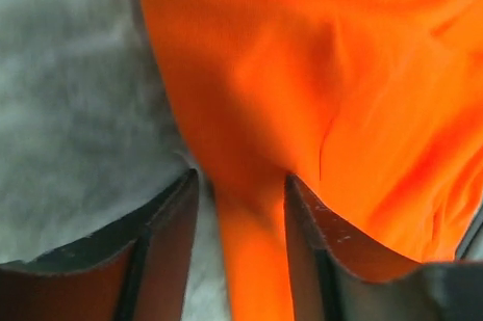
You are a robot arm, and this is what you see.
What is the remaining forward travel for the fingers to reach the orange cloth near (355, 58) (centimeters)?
4.4 centimeters

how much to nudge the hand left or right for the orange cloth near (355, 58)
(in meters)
0.045 meters right

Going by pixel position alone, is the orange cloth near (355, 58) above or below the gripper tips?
above

